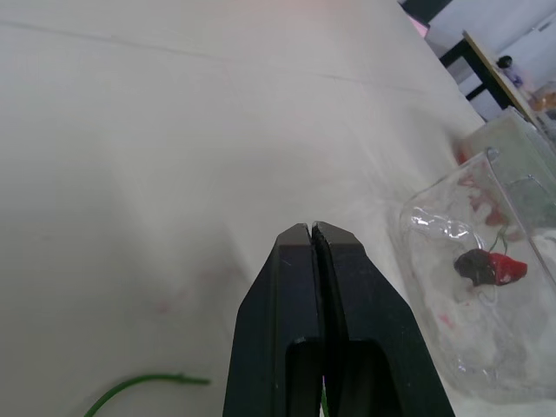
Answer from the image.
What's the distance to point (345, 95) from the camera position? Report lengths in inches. 12.1 inches
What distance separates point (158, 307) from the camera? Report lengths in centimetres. 11.2 centimetres
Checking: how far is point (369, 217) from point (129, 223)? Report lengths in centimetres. 15.6 centimetres
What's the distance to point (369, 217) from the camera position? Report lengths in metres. 0.228 metres
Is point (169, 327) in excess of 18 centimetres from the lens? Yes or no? no
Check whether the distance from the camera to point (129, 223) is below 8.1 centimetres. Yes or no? no
